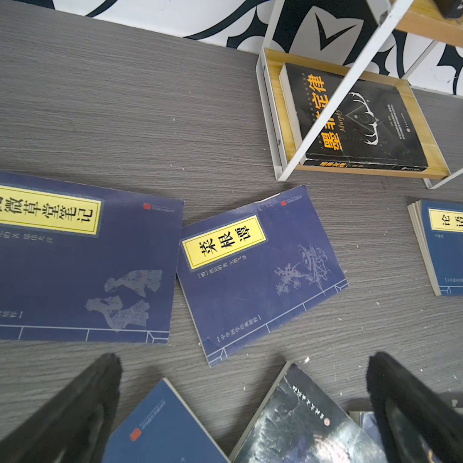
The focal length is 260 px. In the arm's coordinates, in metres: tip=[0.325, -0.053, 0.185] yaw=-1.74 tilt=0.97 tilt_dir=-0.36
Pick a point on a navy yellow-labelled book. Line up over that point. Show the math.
Navy yellow-labelled book: at (51, 257)
Where the gripper would land: (191, 367)
Error right in the picture ≈ -0.133 m
Error up in the picture ≈ 0.083 m
Picture right, in the arm's axes = (cos(yaw), sin(yaw)) = (cos(-1.74), sin(-1.74)) = (-0.168, -0.986)
Picture up, in the arm's axes = (-sin(yaw), cos(yaw)) = (0.986, -0.168)
Move = error right * picture right + error up * picture up = -0.133 * (-0.168, -0.986) + 0.083 * (0.986, -0.168) = (0.104, 0.117) m
New position = tip + move = (0.325, -0.053) + (0.104, 0.117) = (0.429, 0.064) m
Distance to move = sqrt(0.104^2 + 0.117^2) = 0.157 m
Lined up already (within 0.02 m)? 0.157 >= 0.02, so no
